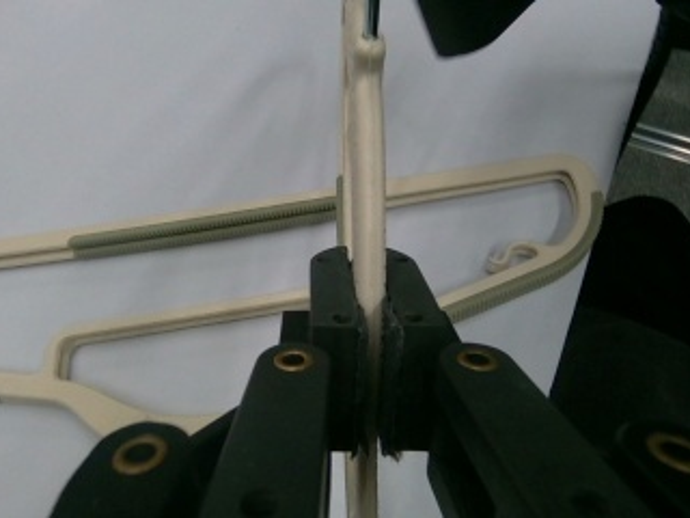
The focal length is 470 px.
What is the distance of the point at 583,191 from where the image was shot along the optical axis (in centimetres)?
26.6

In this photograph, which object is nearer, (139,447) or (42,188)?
(139,447)

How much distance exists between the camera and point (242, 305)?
224mm

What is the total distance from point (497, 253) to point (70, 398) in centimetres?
21.7

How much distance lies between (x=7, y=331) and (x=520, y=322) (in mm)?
252

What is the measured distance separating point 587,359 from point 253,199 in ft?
0.80

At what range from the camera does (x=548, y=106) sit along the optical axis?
30.5 centimetres

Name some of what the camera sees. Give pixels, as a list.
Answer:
- hanger [363,162]

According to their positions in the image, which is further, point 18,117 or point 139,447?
point 18,117

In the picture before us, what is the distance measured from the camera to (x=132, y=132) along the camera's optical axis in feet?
0.96

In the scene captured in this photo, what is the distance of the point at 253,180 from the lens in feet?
0.90

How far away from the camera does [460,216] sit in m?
0.26

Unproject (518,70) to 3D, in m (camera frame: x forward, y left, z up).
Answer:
(0.323, -0.116, 0.127)

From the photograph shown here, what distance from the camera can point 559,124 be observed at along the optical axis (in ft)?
0.97

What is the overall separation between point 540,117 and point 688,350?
0.612ft

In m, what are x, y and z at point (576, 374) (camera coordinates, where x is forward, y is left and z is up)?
(0.316, -0.151, -0.076)

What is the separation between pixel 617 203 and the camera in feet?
1.29

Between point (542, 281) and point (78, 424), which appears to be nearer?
point (78, 424)
